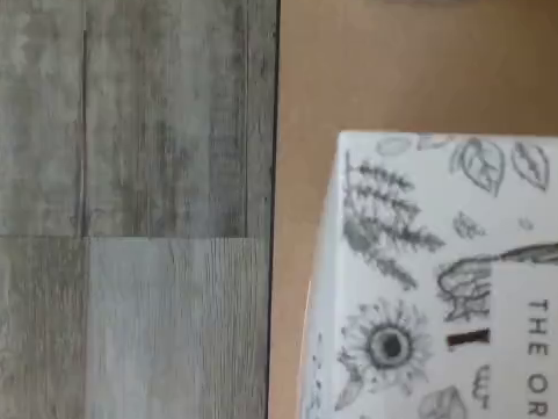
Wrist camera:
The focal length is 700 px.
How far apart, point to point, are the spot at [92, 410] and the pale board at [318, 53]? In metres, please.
approx. 0.212 m
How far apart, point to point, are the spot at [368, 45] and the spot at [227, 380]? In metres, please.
approx. 0.182 m
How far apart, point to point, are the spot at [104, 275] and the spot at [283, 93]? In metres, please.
approx. 0.142 m
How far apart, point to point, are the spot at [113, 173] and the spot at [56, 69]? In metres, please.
approx. 0.064 m
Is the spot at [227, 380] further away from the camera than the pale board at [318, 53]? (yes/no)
yes
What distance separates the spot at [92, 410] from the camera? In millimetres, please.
approx. 362 mm
